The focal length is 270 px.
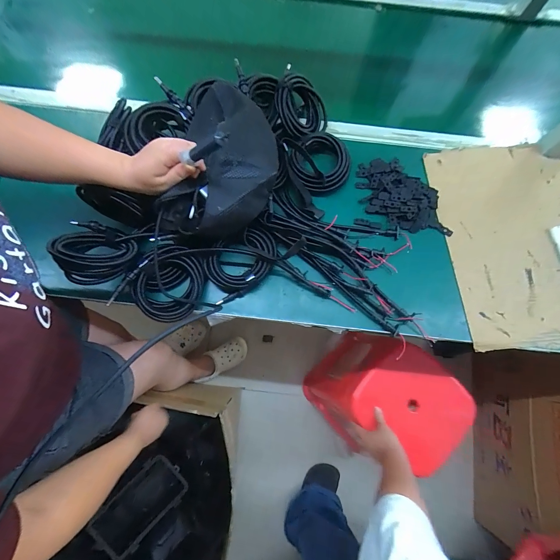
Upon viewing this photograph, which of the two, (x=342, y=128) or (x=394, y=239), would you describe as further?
(x=342, y=128)

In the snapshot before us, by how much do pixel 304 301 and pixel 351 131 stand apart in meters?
0.400

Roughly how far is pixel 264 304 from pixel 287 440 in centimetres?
81.5

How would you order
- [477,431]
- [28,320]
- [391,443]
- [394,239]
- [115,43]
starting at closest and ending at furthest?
[28,320], [394,239], [391,443], [115,43], [477,431]

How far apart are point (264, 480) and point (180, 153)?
3.705ft

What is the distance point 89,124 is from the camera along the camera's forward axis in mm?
609

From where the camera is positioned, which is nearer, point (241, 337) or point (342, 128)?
point (342, 128)

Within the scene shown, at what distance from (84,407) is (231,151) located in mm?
478

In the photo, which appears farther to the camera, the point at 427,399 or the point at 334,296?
the point at 427,399

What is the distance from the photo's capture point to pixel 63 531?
1.011 ft

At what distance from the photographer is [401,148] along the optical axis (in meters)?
0.578

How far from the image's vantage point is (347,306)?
482mm

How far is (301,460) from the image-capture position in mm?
1028

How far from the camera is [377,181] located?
53.8 cm

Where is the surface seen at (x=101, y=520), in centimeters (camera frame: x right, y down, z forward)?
(-37.7, 51.0, 58.0)

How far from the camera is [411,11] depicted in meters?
0.745

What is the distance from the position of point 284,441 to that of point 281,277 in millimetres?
842

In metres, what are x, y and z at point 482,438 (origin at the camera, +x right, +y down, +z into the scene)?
(0.721, 0.566, 0.974)

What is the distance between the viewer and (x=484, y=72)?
759 millimetres

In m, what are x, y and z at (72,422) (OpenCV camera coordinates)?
(-0.322, 0.220, 0.423)

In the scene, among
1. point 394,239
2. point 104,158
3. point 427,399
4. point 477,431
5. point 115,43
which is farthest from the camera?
point 477,431

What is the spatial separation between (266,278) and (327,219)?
0.165m

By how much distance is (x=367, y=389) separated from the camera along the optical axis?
2.388 ft
